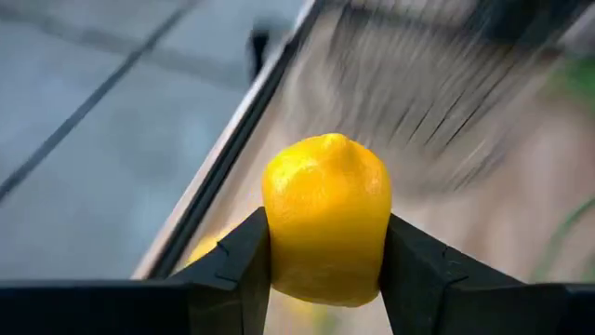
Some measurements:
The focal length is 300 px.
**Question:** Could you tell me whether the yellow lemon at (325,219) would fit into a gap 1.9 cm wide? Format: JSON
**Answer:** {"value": false}

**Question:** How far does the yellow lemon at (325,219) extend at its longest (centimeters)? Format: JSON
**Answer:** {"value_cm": 5.3}

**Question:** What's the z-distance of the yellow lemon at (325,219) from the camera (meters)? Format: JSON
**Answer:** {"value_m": 0.082}

